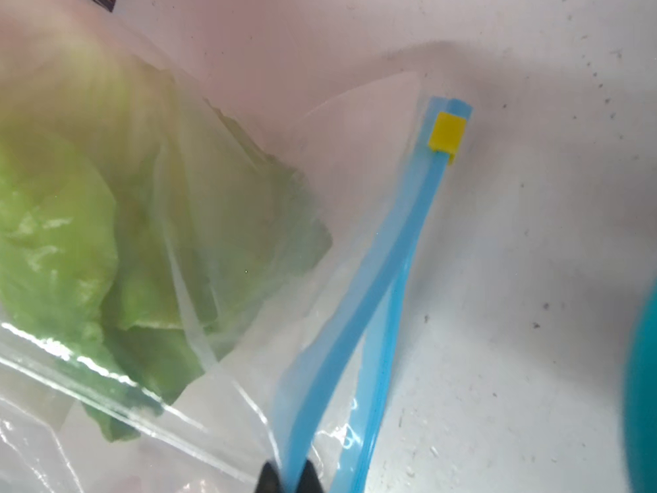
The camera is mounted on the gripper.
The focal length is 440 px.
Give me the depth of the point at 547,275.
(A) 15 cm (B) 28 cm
A

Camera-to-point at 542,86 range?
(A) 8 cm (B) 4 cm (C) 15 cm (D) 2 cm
C

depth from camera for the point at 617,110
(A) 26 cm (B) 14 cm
B

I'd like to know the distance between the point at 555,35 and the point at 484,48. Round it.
2 cm

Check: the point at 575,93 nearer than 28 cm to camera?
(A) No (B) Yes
B

